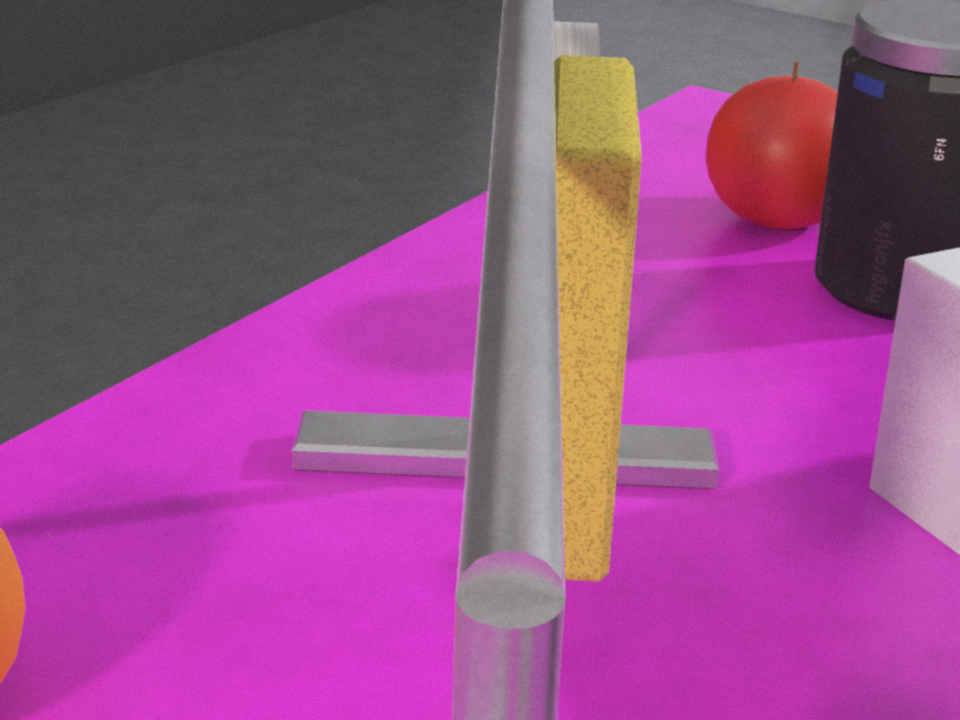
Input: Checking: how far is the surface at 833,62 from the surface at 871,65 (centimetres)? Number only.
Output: 341.9
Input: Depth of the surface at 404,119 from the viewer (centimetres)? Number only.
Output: 357.8
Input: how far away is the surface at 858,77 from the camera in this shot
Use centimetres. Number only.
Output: 75.1
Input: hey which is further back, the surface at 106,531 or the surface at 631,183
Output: surface at 106,531
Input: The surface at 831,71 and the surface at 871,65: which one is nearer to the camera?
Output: surface at 871,65
